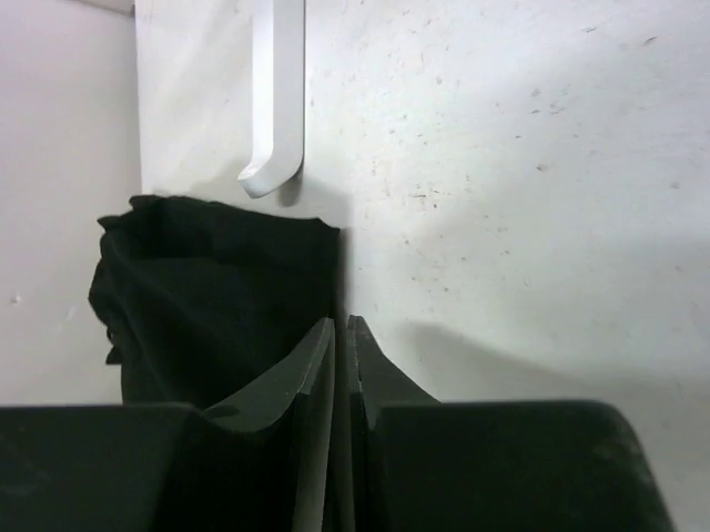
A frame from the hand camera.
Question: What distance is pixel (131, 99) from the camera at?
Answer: 72.3 centimetres

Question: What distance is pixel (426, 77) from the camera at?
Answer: 16.8 centimetres

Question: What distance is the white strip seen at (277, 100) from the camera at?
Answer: 24.0 centimetres

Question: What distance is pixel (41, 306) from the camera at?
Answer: 65.2 centimetres

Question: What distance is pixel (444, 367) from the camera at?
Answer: 16.9 centimetres

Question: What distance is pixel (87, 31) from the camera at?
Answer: 68.5 centimetres

